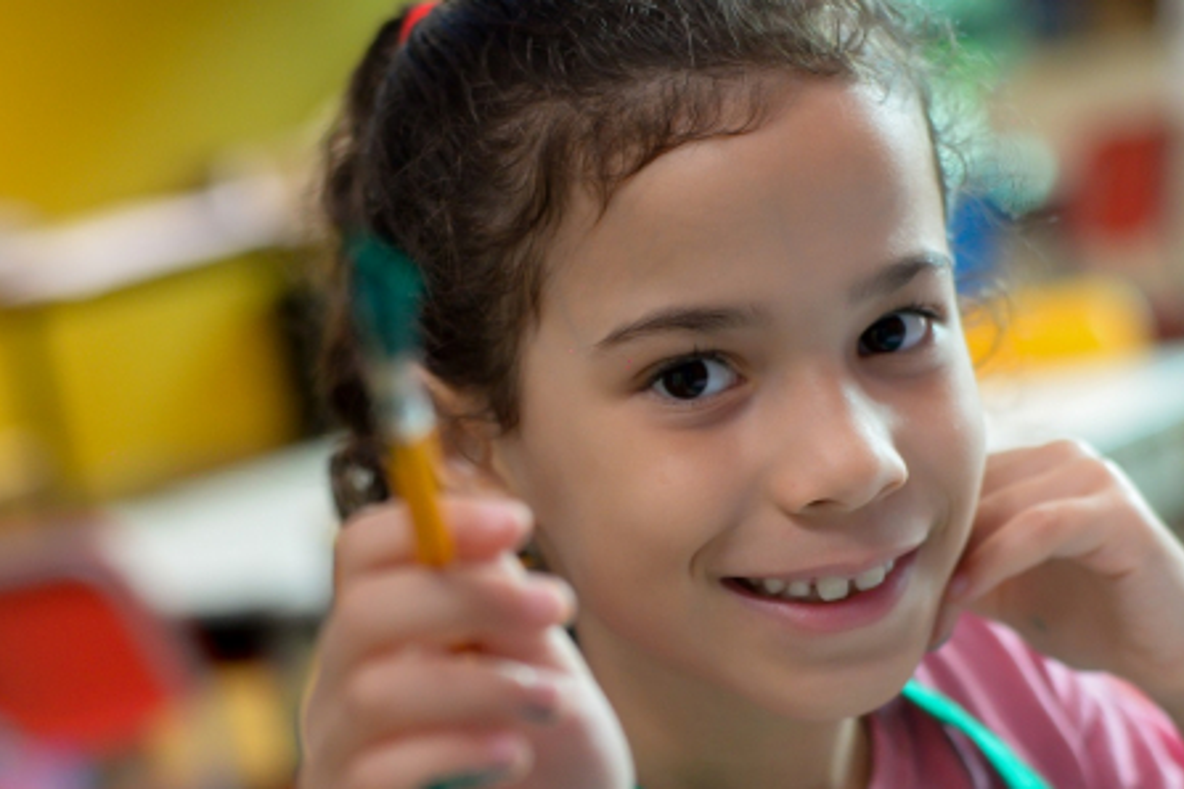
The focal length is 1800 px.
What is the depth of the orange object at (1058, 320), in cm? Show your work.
Edges: (966, 338), (1150, 310)
Physical size: about 30.6 cm
Size in pixels = sqrt((1150 - 966)^2 + (338 - 310)^2) = 186 px
Distance from the camera = focal length * physical size / size in pixels = 1800 * 30.6 / 186 = 296.1 cm
